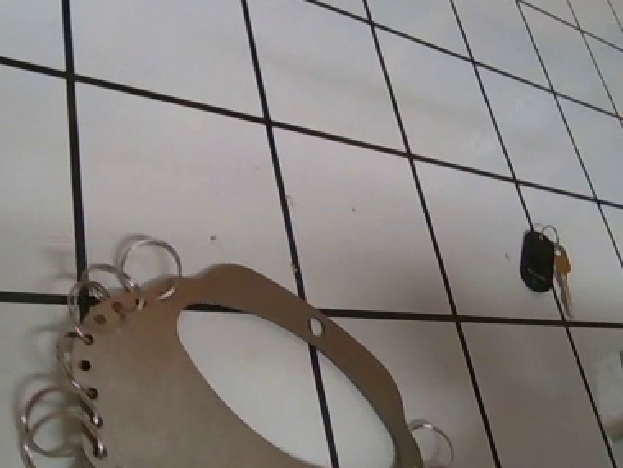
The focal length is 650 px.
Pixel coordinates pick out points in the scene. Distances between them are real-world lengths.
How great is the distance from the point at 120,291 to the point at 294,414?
85 mm

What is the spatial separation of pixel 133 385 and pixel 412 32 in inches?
12.86

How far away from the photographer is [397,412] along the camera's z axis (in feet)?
0.95

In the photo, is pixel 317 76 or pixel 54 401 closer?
pixel 54 401

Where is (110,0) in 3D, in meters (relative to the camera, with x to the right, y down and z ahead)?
(-0.093, -0.108, 0.299)

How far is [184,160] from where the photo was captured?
28.3 centimetres

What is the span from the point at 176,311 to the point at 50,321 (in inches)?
1.89

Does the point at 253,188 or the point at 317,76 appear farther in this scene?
the point at 317,76

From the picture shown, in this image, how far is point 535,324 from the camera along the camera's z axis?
0.39 metres

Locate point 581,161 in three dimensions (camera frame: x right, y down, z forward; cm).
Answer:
(20.7, -5.5, 52.1)

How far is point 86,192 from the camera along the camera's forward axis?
24.6 centimetres

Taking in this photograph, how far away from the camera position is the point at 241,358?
0.837 feet

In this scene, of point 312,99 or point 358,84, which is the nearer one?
point 312,99

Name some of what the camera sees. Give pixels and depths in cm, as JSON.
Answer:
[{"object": "keys", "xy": [536, 261], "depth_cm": 41.2}]

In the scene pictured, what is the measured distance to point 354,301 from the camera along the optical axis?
0.31m

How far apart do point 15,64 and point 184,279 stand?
4.31 inches

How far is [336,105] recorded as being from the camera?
0.37m

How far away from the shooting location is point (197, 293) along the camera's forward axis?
0.25m
